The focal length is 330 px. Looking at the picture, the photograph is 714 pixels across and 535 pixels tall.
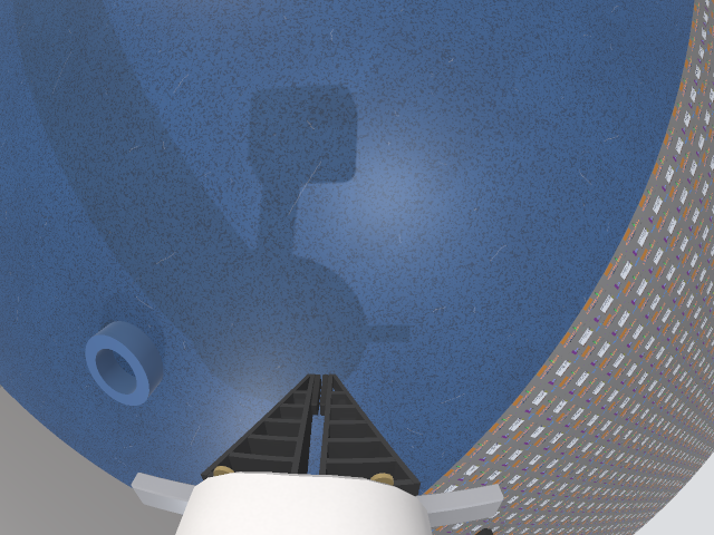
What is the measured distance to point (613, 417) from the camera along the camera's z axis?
1.189 m

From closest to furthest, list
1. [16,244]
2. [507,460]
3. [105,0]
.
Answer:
[105,0], [16,244], [507,460]

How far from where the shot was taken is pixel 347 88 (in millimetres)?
132

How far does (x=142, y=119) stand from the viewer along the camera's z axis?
0.132 metres

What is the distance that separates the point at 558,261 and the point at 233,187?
170 millimetres

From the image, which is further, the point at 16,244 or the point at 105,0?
the point at 16,244

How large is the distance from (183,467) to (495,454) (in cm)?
140.4

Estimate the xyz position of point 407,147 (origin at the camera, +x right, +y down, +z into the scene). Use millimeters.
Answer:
(23, -54, 140)

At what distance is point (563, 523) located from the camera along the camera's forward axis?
1.497 metres

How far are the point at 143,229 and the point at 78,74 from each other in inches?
4.27

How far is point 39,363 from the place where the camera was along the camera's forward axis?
0.572ft

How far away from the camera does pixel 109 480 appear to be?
0.410 m

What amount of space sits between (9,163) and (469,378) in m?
0.339

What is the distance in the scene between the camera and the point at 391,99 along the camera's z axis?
0.134 metres

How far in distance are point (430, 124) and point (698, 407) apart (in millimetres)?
2852

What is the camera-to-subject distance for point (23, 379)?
0.180 m

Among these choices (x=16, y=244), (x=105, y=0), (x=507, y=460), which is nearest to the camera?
(x=105, y=0)

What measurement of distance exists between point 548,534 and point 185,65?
284.3 centimetres

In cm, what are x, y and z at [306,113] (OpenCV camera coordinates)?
(-2.3, -6.9, 13.5)

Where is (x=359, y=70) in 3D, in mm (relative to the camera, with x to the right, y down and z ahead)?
(1, -88, 130)

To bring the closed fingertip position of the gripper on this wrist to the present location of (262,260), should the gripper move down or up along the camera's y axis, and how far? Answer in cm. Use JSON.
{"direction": "up", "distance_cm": 4.8}

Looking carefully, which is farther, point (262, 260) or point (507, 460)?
point (507, 460)

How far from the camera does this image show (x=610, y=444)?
1.256m

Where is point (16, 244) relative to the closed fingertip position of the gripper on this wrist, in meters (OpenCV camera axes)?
(-0.230, -0.061, 0.020)

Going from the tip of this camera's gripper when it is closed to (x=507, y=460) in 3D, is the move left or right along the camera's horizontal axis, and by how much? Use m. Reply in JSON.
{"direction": "right", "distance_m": 0.693}

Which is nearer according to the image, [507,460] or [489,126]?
[489,126]

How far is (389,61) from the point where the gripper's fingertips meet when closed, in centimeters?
14.0
